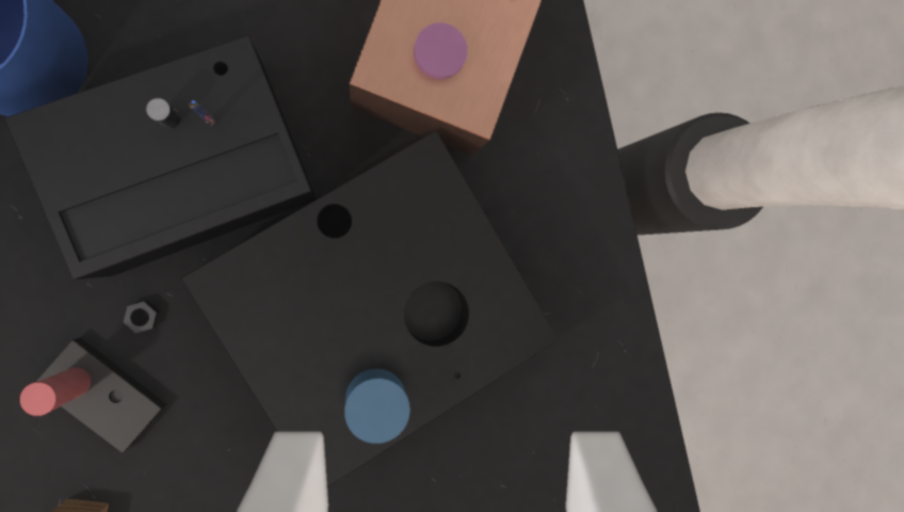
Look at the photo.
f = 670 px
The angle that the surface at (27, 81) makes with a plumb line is 1 deg.
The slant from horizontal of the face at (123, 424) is 0 deg.
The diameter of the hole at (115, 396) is 0.009 m.
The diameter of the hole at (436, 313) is 0.043 m.
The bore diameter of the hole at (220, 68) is 0.009 m.
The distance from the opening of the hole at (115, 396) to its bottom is 0.004 m.
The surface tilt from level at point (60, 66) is 88 deg.
